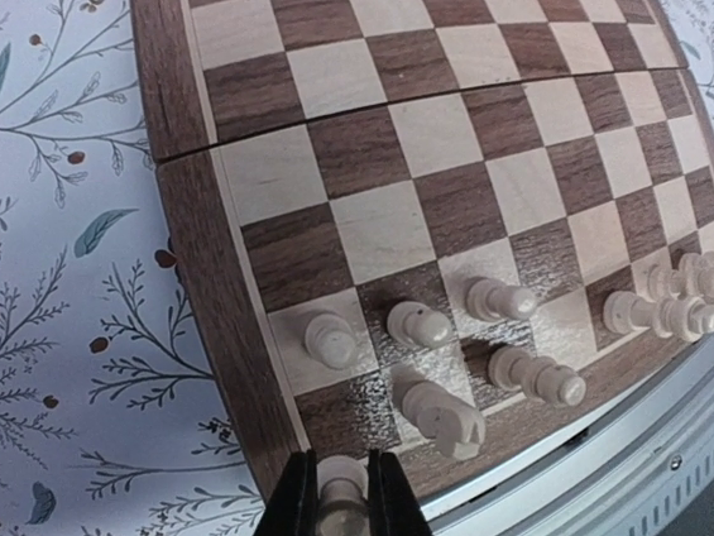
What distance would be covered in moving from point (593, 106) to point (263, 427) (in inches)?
7.47

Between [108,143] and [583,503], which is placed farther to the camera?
[583,503]

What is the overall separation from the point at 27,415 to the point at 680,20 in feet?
1.523

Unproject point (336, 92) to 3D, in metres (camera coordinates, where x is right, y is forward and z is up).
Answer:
(-0.007, 0.144, 0.062)

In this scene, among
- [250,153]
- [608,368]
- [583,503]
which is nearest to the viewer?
[250,153]

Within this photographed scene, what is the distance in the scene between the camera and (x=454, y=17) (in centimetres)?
15.5

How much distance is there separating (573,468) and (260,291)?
0.178 m

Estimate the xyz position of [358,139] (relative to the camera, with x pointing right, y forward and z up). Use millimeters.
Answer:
(1, 145, 44)

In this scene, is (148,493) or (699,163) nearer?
(148,493)

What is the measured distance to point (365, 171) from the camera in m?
0.145

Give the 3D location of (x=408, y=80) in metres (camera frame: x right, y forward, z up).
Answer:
(0.020, 0.150, 0.070)

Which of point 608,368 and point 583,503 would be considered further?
point 583,503

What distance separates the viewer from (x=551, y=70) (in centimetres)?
16.3

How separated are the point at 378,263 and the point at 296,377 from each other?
0.154ft

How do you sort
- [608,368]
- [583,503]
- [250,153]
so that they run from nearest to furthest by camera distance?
1. [250,153]
2. [608,368]
3. [583,503]

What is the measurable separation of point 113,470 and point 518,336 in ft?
0.570

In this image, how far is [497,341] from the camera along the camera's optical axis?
15.3 centimetres

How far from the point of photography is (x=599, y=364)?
163 mm

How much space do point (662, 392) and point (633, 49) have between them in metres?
0.190

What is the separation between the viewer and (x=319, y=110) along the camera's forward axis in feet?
0.469

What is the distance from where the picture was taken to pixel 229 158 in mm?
137

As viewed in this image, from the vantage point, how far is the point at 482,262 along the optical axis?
0.501 ft

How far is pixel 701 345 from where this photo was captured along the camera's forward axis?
8.21 inches
